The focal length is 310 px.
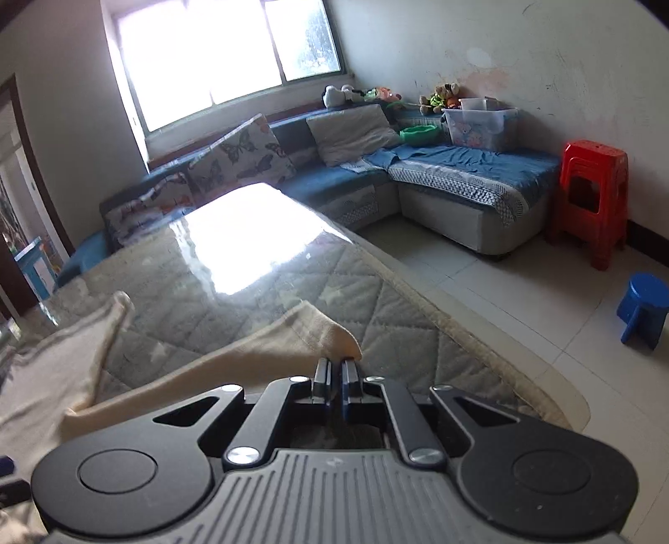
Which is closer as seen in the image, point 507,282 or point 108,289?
point 108,289

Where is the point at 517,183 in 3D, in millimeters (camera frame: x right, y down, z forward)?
(759, -445, 1069)

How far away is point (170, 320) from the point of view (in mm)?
276

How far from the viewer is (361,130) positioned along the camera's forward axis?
1.96m

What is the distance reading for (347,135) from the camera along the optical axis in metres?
1.96

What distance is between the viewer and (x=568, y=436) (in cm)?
5.2

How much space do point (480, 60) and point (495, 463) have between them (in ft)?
7.03

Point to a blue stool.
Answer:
[643,308]

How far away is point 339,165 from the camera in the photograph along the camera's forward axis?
1869mm

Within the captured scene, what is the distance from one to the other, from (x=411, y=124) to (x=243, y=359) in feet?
7.60

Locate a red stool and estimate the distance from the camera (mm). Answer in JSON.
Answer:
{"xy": [591, 205], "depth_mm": 1031}

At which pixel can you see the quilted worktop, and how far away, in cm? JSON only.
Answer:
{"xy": [376, 310], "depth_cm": 22.2}

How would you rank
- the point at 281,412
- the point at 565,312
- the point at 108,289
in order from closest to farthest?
the point at 281,412 → the point at 108,289 → the point at 565,312

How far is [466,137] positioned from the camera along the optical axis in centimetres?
155.8

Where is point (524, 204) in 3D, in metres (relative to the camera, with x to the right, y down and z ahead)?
(0.790, -0.359, 1.078)

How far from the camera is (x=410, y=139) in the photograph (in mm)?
1782

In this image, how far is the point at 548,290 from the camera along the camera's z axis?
1.06m

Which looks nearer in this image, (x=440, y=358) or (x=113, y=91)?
(x=440, y=358)

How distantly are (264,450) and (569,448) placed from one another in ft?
0.23

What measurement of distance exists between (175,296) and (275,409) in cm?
28.5
